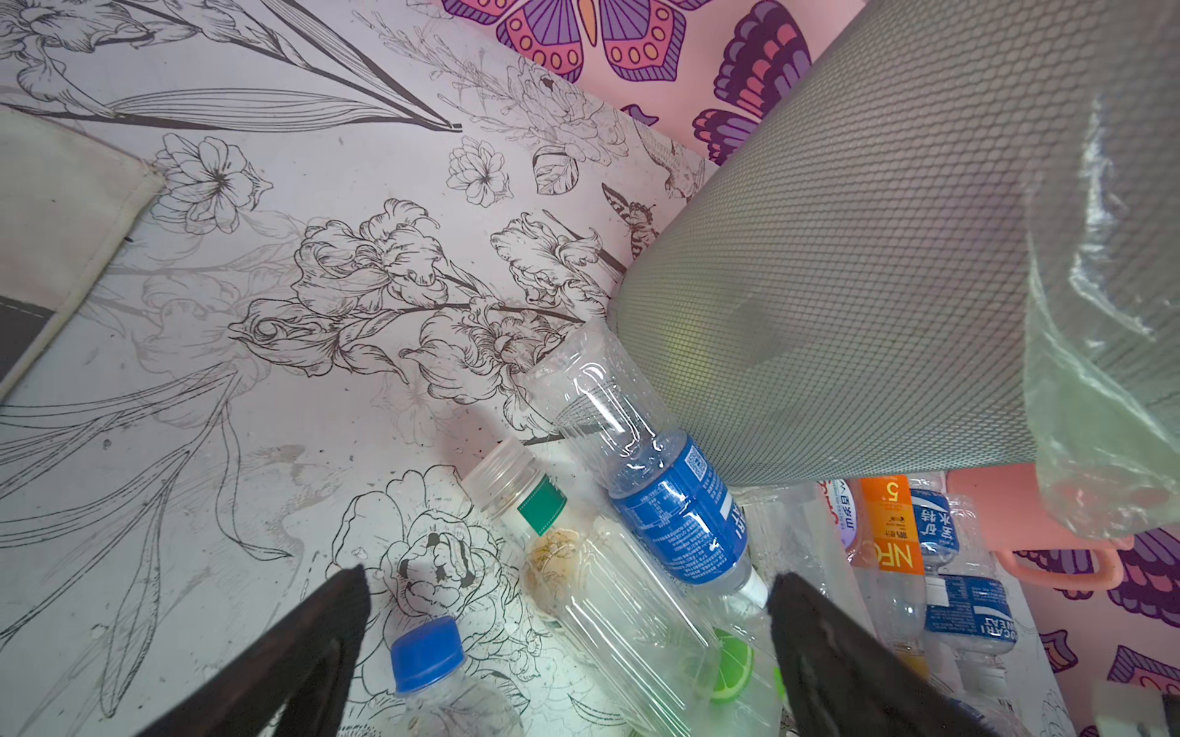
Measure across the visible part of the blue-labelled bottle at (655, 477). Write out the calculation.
Real span ≈ 6.3 cm
Opposite edges: (616, 508), (697, 446)
Span in the image = √((697 − 616)² + (508 − 446)²) = 102 px
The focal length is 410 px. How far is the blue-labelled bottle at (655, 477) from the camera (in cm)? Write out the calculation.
Distance = focal length × real span / span in the image = 410 × 6.3 / 102 = 25.3 cm
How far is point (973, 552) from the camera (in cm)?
39.1
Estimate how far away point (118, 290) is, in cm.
20.5
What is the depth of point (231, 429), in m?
0.207
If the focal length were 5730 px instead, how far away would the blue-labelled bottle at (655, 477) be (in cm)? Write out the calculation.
Distance = focal length × real span / span in the image = 5730 × 6.3 / 102 = 353.9 cm
